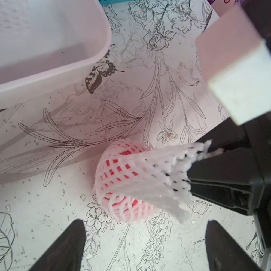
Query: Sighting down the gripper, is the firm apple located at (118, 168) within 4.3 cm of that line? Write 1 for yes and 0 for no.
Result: 1
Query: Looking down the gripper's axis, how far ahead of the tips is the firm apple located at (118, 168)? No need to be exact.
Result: 6 cm
